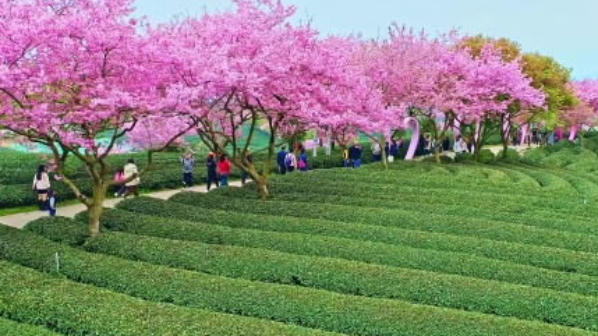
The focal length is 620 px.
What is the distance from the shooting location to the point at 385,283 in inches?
539

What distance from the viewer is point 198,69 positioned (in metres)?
18.1

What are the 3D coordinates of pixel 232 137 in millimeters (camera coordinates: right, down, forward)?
(-2276, -1046, 21783)

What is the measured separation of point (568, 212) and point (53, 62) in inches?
668

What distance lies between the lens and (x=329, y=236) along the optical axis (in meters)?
17.8

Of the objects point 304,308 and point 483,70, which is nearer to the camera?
point 304,308

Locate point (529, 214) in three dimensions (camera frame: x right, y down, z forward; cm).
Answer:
(785, 156, 2066)

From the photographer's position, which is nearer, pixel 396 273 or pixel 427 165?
pixel 396 273

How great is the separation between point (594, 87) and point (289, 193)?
139ft

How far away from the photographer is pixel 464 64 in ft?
110

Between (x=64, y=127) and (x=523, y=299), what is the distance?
12.1 meters

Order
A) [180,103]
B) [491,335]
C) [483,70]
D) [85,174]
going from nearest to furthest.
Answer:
[491,335], [180,103], [85,174], [483,70]

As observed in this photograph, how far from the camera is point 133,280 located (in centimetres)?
1378

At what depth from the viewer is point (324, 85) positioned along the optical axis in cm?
2278

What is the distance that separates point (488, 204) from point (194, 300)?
13.0m

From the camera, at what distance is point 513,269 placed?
14.6 metres

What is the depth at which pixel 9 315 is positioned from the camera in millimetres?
12126

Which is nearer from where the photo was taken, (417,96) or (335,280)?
(335,280)

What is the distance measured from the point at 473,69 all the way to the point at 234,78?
19.4 metres

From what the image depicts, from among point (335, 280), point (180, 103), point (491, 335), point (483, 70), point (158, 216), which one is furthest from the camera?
point (483, 70)

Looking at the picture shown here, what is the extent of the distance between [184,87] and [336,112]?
24.0 ft

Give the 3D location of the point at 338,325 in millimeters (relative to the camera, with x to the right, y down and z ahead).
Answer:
(747, 3003, 11742)

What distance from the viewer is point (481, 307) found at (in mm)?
12594
